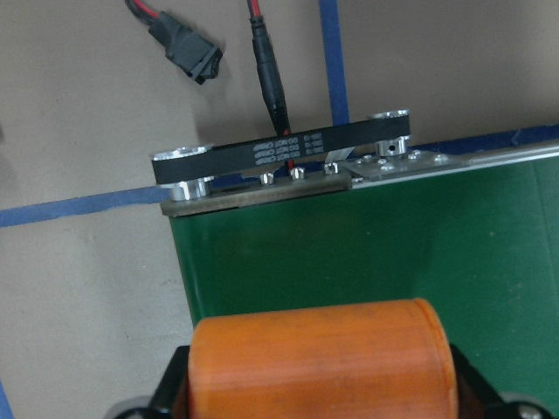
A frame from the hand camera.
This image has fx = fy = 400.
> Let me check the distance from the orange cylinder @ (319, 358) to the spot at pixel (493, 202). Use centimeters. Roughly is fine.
12 cm
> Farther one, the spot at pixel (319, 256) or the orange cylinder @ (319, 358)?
the spot at pixel (319, 256)
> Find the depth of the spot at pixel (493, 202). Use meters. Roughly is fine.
0.18 m
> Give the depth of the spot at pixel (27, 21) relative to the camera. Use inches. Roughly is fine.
8 in
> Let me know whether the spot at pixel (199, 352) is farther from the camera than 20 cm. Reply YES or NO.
NO
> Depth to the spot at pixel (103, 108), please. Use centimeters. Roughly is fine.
22 cm
